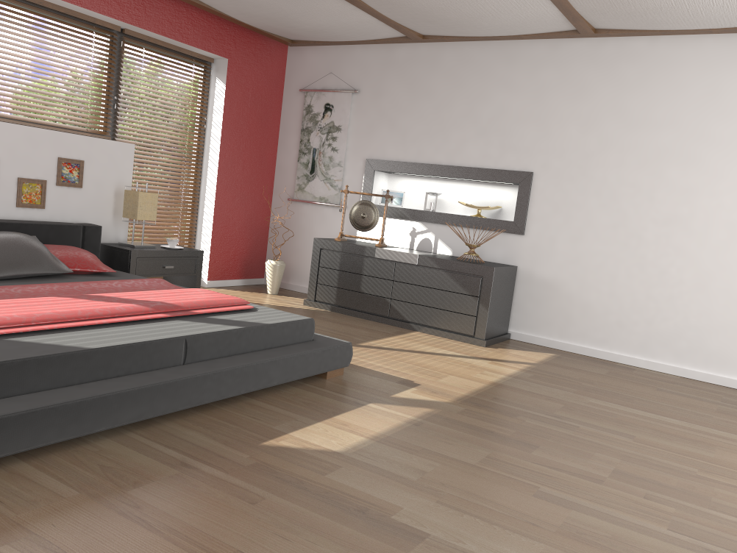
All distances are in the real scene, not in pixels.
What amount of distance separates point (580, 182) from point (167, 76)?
11.7ft

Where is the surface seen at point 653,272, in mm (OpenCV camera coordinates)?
(2096, -30, 4796)

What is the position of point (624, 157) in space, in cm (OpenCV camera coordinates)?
(191, -89, 488)

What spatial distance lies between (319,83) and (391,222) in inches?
62.8

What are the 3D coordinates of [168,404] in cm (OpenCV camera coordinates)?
(-78, 50, 255)

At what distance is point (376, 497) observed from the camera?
7.13 feet

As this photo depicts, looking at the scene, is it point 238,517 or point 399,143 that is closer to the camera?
point 238,517

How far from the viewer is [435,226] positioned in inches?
226

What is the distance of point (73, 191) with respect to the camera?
4.74m

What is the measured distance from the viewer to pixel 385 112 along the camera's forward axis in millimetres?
5969

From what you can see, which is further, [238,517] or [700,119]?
[700,119]

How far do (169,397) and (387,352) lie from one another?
6.57 feet

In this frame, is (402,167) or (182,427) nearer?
(182,427)

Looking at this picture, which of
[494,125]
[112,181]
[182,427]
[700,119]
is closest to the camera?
[182,427]

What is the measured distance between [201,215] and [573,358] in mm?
3560

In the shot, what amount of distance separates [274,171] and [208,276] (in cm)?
132

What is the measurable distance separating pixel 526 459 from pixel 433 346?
204 cm

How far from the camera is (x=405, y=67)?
19.2 feet

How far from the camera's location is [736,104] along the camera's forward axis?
448 centimetres

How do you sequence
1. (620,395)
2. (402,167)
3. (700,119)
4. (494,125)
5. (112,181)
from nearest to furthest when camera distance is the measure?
(620,395) < (700,119) < (112,181) < (494,125) < (402,167)

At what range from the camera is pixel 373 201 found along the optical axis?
6.10m

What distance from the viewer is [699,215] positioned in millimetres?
4628

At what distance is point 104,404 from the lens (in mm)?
2300
